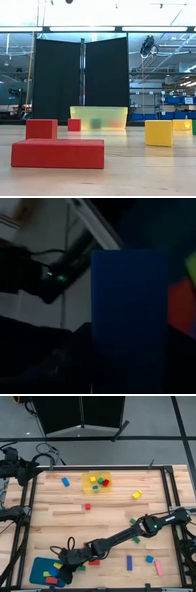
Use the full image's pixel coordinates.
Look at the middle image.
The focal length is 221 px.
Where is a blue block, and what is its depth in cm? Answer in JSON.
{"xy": [130, 323], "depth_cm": 8.6}
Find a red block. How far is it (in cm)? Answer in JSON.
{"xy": [181, 307], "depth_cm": 19.2}
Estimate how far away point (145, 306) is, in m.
0.09
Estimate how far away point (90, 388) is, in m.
0.09
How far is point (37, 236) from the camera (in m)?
3.69
